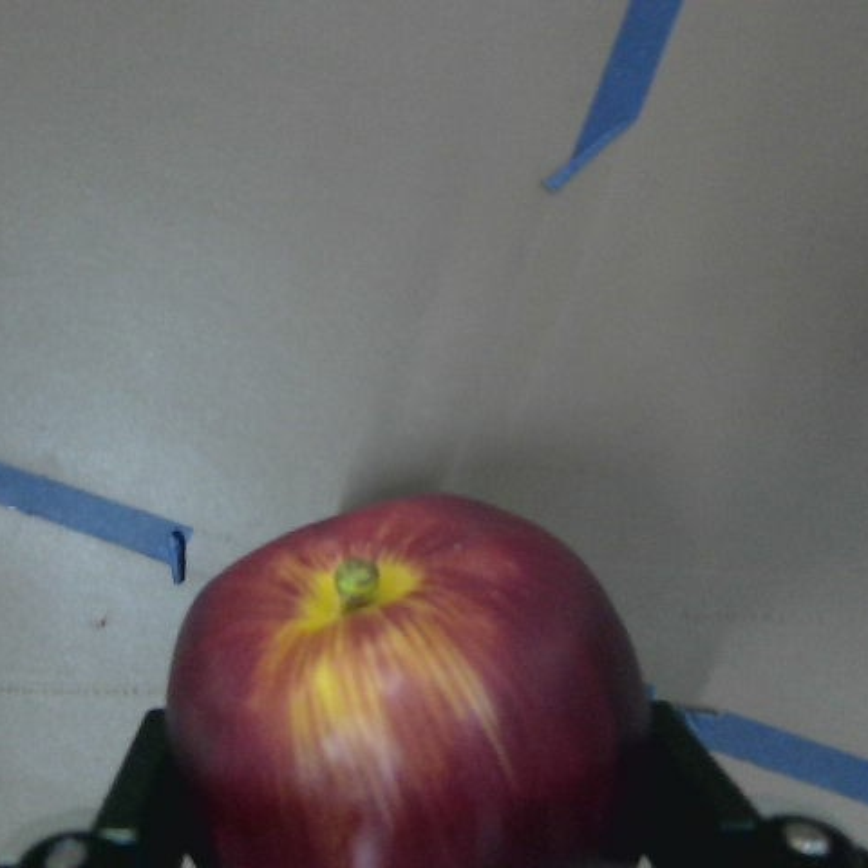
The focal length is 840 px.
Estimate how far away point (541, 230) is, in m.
0.16
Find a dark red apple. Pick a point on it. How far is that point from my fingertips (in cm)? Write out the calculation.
Where the fingertips would meet: pixel (404, 739), depth ≈ 16.0 cm
Dark red apple: pixel (407, 688), depth ≈ 11.4 cm
Forward = object depth − fingertip depth = 11.4 − 16.0 = -4.6 cm
Right of the fingertips ≈ -0.3 cm
Down from the fingertips ≈ -2.4 cm
Distance = √(forward² + right² + down²) = √((-4.6)² + (-0.3)² + (-2.4)²) = 5.2 cm
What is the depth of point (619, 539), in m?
0.17
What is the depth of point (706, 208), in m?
0.16
